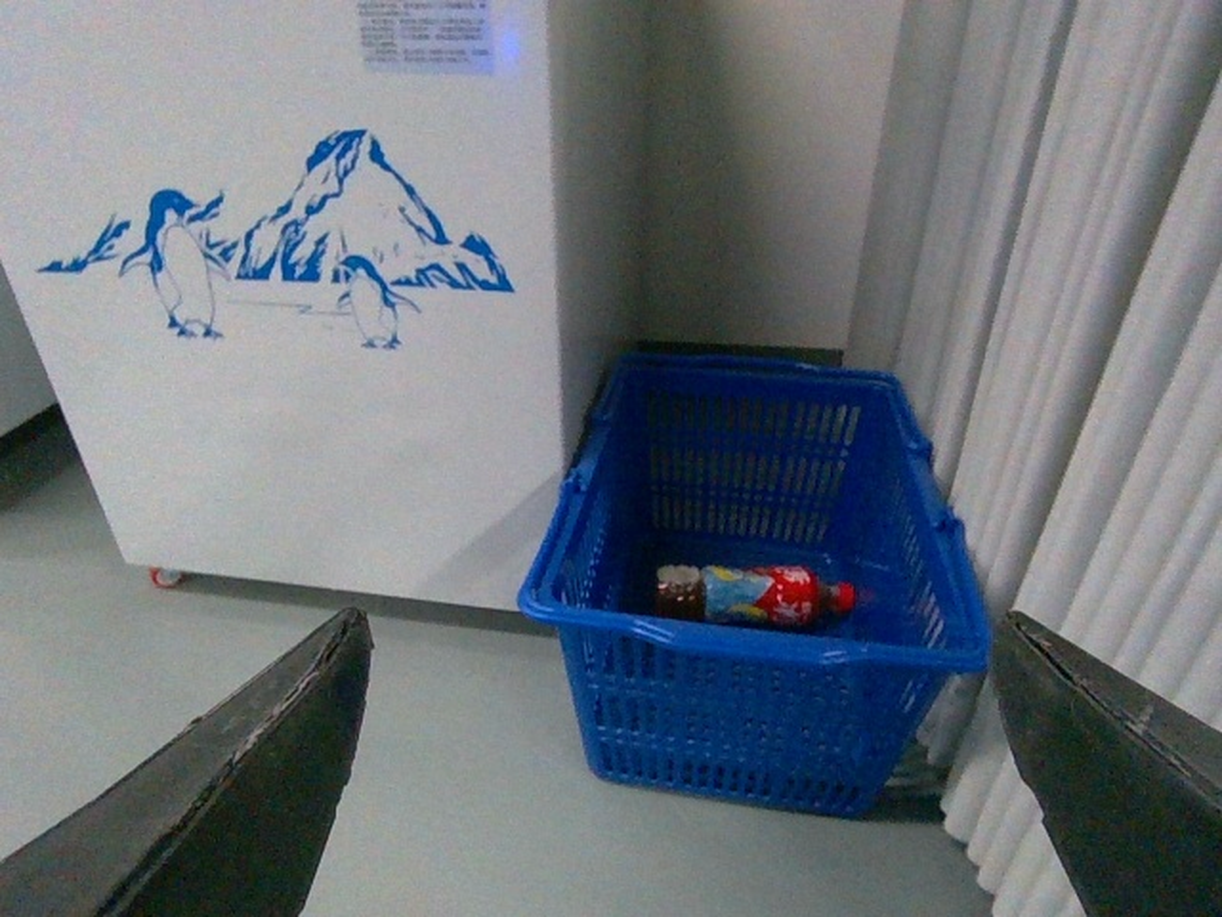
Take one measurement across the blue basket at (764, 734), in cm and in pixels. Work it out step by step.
Physical span ≈ 33.6 cm
Opposite edges: (541, 547), (983, 614)
Span in the image = √((983 - 541)² + (614 - 547)²) = 447 px
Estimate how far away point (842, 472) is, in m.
0.911
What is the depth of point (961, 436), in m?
0.668
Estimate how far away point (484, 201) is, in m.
0.599
